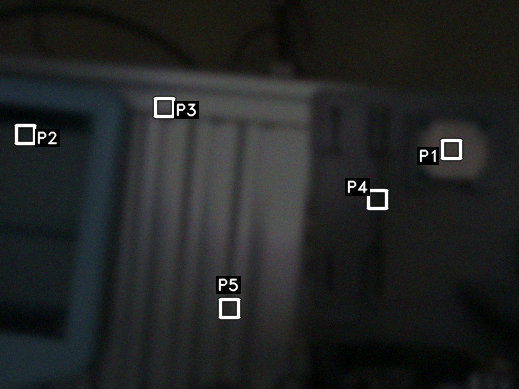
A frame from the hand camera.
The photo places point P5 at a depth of 32 centimetres.
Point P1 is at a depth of 29 centimetres.
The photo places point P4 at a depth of 31 centimetres.
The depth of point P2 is 30 centimetres.
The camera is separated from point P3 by 33 centimetres.
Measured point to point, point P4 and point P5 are 14 centimetres apart.
